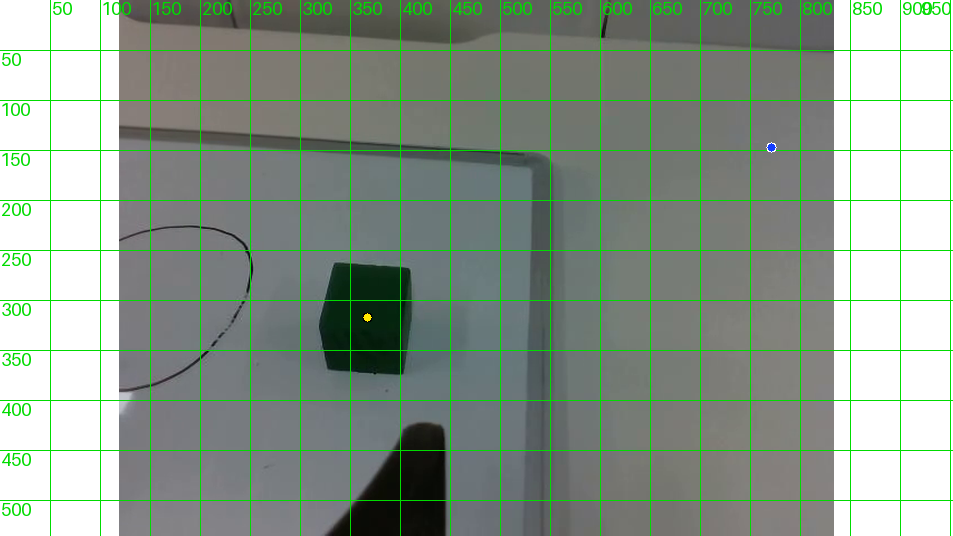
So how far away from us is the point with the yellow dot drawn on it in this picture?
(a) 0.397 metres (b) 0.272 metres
a
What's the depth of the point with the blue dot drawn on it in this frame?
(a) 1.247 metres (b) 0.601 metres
b
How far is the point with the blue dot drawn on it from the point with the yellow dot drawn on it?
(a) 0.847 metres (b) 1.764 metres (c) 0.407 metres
c
